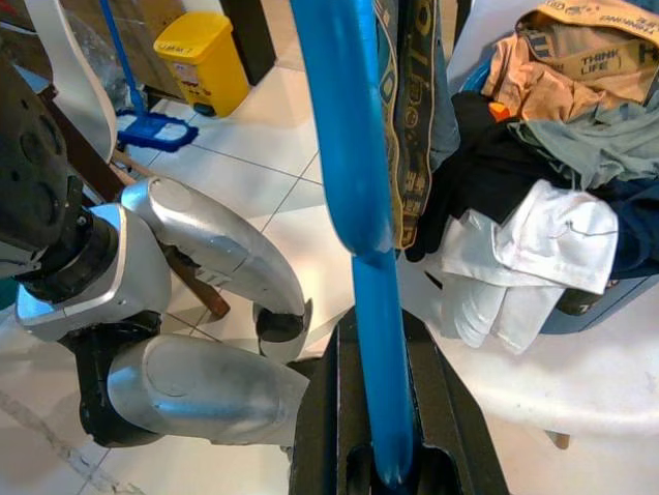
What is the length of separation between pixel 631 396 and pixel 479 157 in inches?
15.27

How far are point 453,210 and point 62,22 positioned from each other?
80.0 cm

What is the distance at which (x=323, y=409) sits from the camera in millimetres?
74

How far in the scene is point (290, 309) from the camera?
69.1 centimetres

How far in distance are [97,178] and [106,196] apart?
36 mm

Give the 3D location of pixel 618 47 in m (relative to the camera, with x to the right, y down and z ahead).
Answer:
(0.321, -0.223, 0.458)

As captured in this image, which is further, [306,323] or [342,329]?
[306,323]

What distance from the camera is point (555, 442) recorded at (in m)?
0.850

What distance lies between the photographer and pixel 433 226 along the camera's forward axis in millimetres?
452

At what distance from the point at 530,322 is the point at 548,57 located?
1.074 ft

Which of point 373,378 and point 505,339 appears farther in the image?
point 505,339

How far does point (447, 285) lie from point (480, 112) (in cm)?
19.2

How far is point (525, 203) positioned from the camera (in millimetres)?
374

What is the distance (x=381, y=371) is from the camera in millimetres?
63

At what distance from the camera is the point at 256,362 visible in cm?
46.1

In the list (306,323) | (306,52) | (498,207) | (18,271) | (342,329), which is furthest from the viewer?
(306,323)

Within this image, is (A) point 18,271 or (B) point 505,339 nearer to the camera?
(A) point 18,271

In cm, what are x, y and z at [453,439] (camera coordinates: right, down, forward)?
(2.0, 3.1, 6.8)

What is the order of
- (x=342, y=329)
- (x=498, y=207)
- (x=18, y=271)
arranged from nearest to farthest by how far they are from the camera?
(x=342, y=329) < (x=18, y=271) < (x=498, y=207)

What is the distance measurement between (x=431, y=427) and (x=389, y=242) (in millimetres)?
32

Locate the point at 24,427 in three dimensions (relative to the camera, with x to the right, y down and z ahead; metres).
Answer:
(-0.803, 0.472, 1.104)

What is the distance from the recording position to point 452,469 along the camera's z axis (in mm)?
65

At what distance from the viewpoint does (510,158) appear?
389mm
